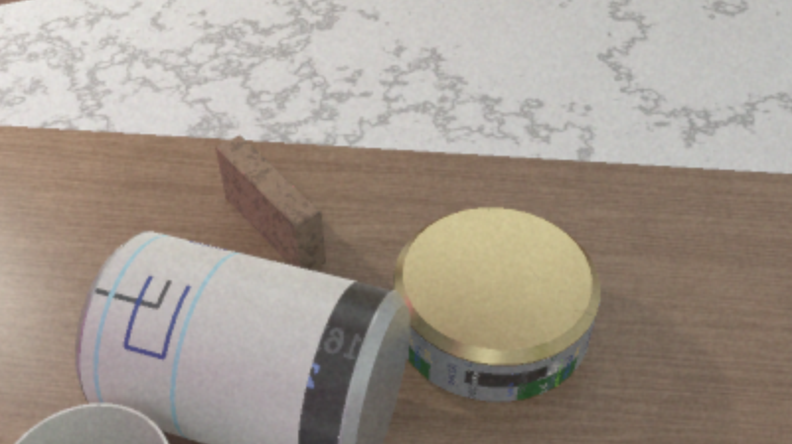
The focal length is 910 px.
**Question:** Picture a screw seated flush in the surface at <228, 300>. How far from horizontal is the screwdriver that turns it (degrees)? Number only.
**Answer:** 84

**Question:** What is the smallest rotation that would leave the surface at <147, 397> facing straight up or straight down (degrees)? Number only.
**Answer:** 74

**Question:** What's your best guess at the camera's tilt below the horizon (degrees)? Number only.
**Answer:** 46

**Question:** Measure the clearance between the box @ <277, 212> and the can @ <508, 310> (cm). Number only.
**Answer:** 4.0

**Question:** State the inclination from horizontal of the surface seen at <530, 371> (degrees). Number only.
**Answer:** 89

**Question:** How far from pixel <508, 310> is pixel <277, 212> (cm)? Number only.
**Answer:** 11.4

